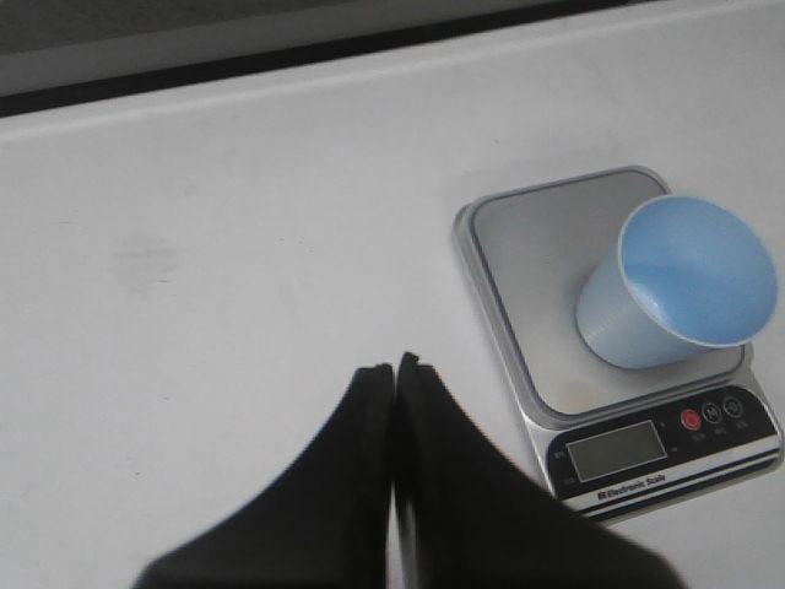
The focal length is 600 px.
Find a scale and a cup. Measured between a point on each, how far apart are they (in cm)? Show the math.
Scale: pixel (539, 258), depth ≈ 35.3 cm
Cup: pixel (673, 281), depth ≈ 32.3 cm
Difference across the image ≈ 6.5 cm
Depth difference = 35.3 - 32.3 = 3.0 cm
Straight-line distance = sqrt(difference across the image^2 + depth difference^2) = sqrt(6.5^2 + 3.0^2) = 7.2 cm
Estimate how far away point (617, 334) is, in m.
0.294
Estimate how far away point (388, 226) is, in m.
0.392
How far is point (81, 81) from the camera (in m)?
0.394
